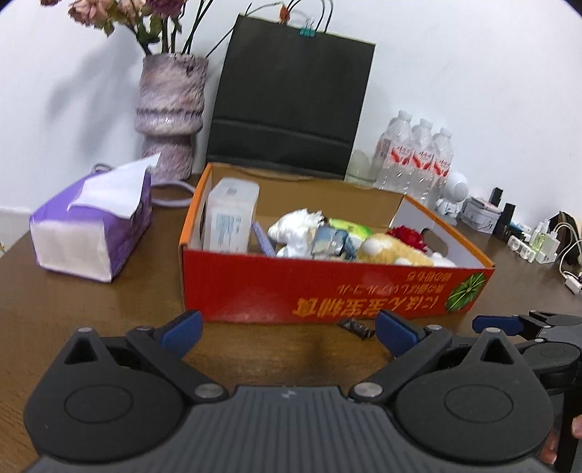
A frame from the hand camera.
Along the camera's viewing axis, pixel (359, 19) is 0.420 m out.
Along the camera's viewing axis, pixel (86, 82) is 0.409 m out.
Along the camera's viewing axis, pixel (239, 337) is 0.202 m out.
